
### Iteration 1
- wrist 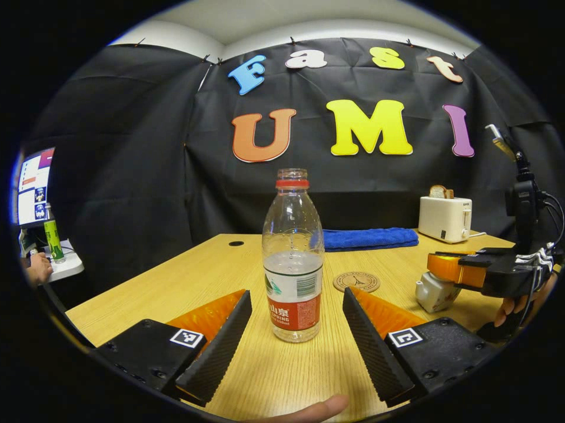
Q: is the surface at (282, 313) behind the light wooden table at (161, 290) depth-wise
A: nope
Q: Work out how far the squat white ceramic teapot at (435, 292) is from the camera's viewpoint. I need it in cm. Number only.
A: 16.4
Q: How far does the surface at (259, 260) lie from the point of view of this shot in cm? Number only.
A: 46.2
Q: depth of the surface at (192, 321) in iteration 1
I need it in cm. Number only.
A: 8.8
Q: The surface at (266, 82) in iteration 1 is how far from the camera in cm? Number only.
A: 69.2

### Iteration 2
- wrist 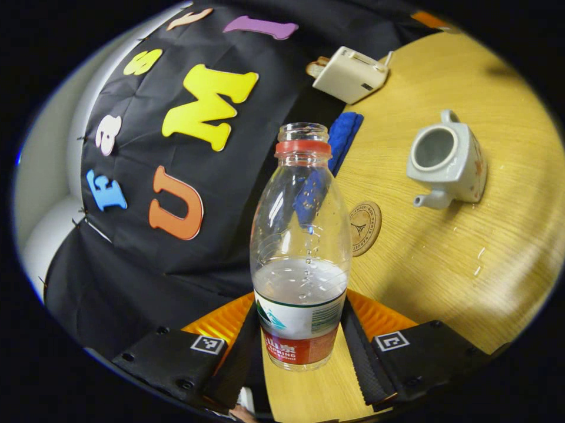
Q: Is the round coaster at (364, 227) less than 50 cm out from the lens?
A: yep
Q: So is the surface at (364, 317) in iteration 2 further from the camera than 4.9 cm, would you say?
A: yep

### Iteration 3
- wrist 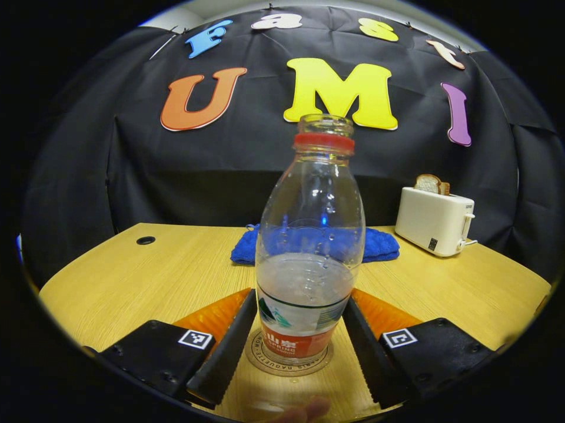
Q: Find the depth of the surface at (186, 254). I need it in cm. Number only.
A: 34.3
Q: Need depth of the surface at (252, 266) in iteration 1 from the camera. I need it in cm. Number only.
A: 42.4
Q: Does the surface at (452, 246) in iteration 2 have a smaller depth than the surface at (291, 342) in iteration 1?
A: yep
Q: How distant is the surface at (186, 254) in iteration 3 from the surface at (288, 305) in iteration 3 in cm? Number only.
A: 32.9
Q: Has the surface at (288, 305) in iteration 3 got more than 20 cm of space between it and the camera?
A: nope
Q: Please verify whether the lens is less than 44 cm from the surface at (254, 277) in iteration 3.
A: yep
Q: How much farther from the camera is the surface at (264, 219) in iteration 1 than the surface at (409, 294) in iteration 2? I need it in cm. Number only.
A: 60.5
